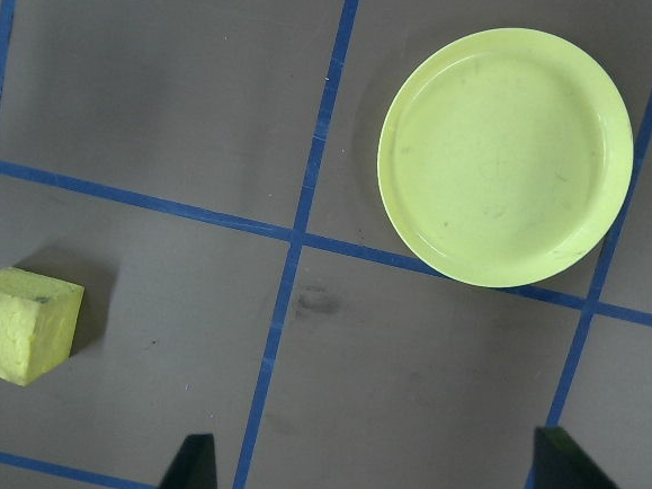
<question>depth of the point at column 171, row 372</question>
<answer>About 42 centimeters</answer>
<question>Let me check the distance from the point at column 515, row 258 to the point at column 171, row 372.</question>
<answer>About 29 centimeters</answer>
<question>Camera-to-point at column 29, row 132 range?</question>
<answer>About 39 centimeters</answer>
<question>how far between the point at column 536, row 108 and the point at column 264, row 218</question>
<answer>About 22 centimeters</answer>
